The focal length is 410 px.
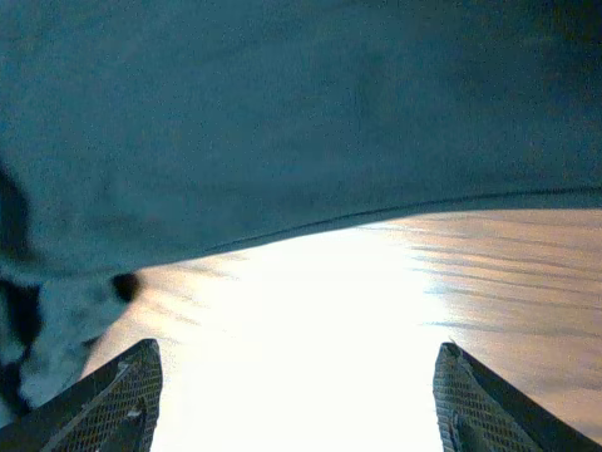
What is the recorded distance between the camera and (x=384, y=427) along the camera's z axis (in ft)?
0.763

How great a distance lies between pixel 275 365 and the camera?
0.253 metres

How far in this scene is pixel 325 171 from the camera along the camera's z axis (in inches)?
8.64

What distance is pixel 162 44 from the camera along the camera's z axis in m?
0.243

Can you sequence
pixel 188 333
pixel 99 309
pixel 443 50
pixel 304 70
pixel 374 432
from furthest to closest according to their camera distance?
1. pixel 99 309
2. pixel 188 333
3. pixel 374 432
4. pixel 304 70
5. pixel 443 50

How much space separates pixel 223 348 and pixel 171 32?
198 millimetres

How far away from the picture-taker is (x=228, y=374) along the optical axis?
0.877ft

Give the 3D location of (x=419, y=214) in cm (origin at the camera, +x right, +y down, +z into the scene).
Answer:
(6.0, -0.6, 20.6)

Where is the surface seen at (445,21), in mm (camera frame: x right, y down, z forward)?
(67, -94, 186)

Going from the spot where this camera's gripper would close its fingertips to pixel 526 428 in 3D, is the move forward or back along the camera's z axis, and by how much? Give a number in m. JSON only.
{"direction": "back", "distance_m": 0.036}

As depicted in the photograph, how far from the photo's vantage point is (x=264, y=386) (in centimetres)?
25.9

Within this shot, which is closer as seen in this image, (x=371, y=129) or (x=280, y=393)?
(x=371, y=129)

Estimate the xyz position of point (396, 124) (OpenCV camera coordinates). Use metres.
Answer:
(0.048, -0.050, 0.202)

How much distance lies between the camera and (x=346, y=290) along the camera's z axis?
22.7 centimetres

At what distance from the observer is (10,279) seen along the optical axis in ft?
1.032

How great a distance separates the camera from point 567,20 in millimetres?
170

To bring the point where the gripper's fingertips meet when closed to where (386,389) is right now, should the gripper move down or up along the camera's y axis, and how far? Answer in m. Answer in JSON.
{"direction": "down", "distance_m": 0.057}

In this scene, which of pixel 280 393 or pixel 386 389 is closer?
pixel 386 389

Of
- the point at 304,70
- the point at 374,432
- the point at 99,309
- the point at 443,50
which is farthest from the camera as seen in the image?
the point at 99,309

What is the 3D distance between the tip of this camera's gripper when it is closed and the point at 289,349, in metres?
0.158

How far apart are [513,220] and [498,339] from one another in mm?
60

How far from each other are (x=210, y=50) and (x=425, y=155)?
0.135 metres

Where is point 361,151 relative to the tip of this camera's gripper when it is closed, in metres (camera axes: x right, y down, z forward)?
(0.032, -0.073, 0.116)

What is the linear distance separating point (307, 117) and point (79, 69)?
16.8 cm

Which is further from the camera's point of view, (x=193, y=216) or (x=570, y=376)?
(x=193, y=216)

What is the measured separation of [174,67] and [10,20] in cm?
14.7

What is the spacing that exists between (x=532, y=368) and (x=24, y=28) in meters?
0.382
